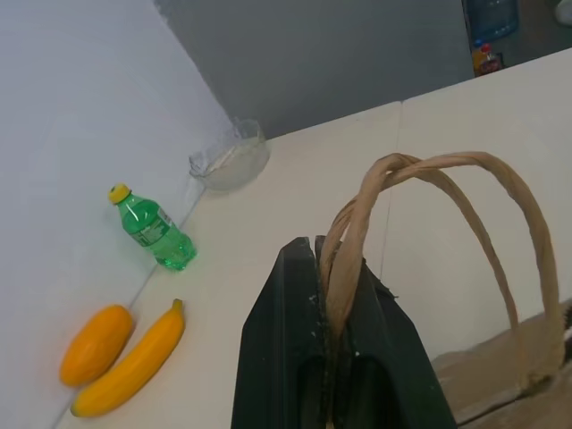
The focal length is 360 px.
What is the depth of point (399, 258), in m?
0.367
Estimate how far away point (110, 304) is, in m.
0.526
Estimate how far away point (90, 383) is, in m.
0.454
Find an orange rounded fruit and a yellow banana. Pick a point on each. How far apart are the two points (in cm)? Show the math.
Orange rounded fruit: pixel (94, 345), depth ≈ 44.9 cm
Yellow banana: pixel (130, 363), depth ≈ 41.1 cm
Difference in the image plane ≈ 6.4 cm
Depth difference = 44.9 - 41.1 = 3.8 cm
Total distance = √(difference in the image plane² + depth difference²) = √(6.4² + 3.8²) = 7.4 cm
